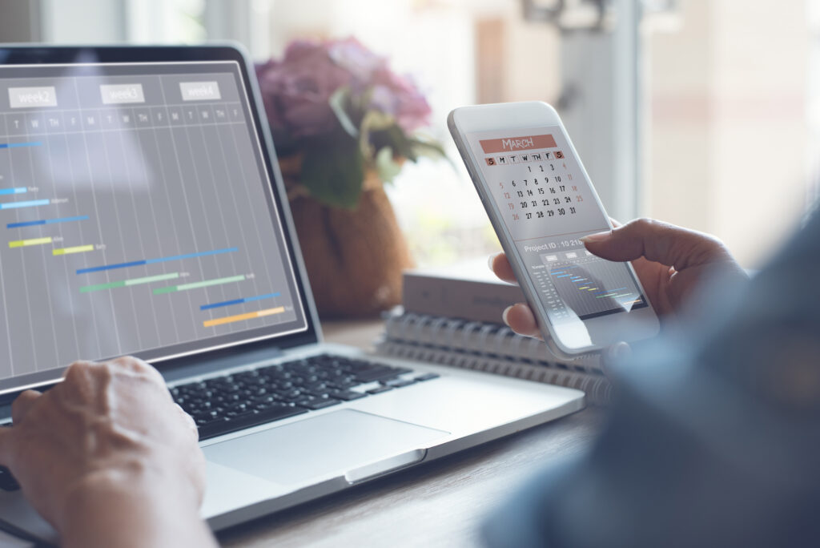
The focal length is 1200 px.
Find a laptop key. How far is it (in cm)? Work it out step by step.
Location: (249, 421)
Endpoints: (199, 433), (307, 409)
Size in pixels = sqrt((307 - 199)**2 + (433 - 409)**2) = 111 px
True size ~ 6.5 cm
Distance from the camera = focal length * true size / size in pixels = 1200 * 6.5 / 111 = 70.3 cm
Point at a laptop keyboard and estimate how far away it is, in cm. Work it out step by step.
Location: (286, 391)
Endpoints: (182, 408), (434, 374)
Size in pixels = sqrt((434 - 182)**2 + (408 - 374)**2) = 254 px
True size ~ 16.1 cm
Distance from the camera = focal length * true size / size in pixels = 1200 * 16.1 / 254 = 76.1 cm
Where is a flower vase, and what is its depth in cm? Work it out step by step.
Location: (348, 248)
Endpoints: (298, 157), (381, 309)
Size in pixels = sqrt((381 - 298)**2 + (309 - 157)**2) = 173 px
True size ~ 15.2 cm
Distance from the camera = focal length * true size / size in pixels = 1200 * 15.2 / 173 = 105.4 cm
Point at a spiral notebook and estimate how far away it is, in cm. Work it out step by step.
Location: (488, 351)
Endpoints: (385, 327), (608, 382)
Size in pixels = sqrt((608 - 385)**2 + (382 - 327)**2) = 230 px
True size ~ 15.9 cm
Distance from the camera = focal length * true size / size in pixels = 1200 * 15.9 / 230 = 83.0 cm
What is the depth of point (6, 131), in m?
0.764
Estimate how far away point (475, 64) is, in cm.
140.0
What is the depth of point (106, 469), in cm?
56.4
